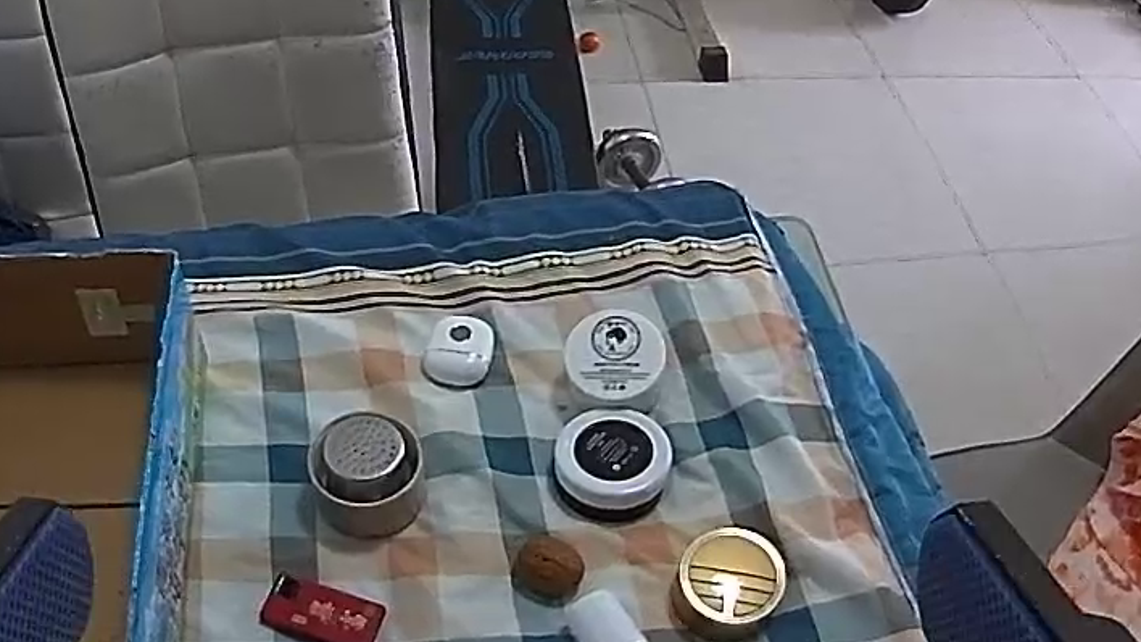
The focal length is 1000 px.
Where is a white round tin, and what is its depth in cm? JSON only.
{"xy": [619, 349], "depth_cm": 64.9}
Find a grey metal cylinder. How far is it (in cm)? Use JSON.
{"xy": [365, 475], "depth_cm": 56.7}
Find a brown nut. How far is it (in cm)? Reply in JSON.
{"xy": [551, 565], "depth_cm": 55.4}
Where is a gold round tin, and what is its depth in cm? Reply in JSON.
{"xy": [730, 579], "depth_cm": 53.8}
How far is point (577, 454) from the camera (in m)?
0.607
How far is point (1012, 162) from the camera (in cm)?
200.2
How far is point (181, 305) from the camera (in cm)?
59.8
